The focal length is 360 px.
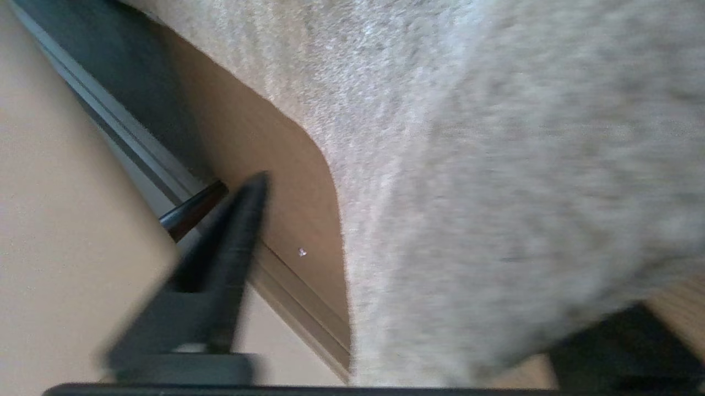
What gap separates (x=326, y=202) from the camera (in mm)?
433

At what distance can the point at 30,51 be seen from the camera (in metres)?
0.288

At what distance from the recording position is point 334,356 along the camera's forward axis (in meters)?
0.672

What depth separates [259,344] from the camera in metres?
0.680

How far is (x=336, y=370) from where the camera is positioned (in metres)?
0.669

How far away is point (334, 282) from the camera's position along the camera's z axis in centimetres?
57.3

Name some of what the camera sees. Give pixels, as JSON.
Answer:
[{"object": "rug", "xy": [495, 193]}]

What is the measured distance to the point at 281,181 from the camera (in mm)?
476
